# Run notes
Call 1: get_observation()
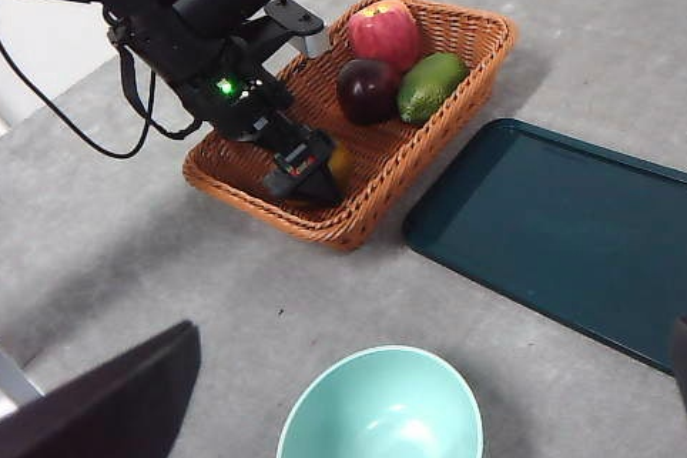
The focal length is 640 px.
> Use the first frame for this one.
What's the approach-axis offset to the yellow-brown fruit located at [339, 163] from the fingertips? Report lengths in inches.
16.3 inches
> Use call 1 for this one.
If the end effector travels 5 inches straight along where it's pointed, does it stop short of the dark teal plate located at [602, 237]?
yep
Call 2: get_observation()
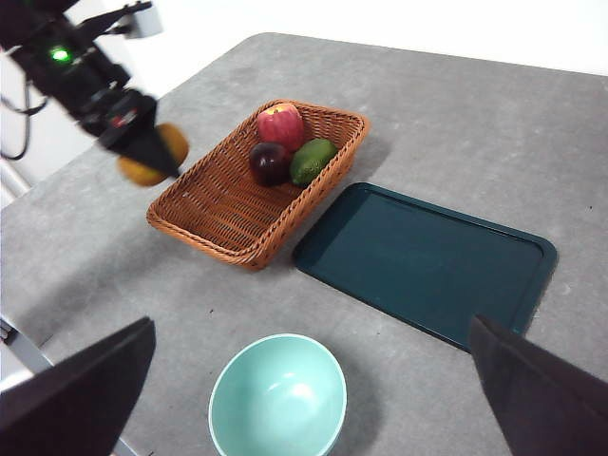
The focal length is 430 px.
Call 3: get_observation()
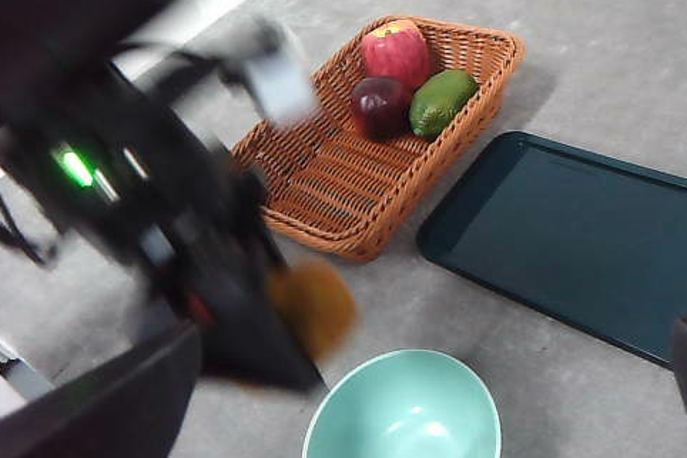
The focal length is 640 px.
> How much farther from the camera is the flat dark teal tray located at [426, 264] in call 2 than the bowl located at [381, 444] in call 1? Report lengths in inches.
2.8 inches
